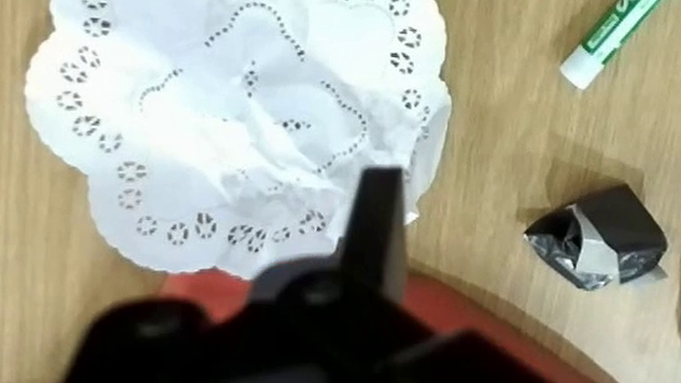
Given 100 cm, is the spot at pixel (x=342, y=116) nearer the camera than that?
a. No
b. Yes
b
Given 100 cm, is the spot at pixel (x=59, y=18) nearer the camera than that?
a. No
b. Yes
b
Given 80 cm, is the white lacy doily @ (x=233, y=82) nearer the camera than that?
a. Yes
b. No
a
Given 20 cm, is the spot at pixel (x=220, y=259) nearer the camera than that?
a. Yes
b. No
b
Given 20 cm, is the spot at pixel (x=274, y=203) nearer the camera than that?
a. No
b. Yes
a
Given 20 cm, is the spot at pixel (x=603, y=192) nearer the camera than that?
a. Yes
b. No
b
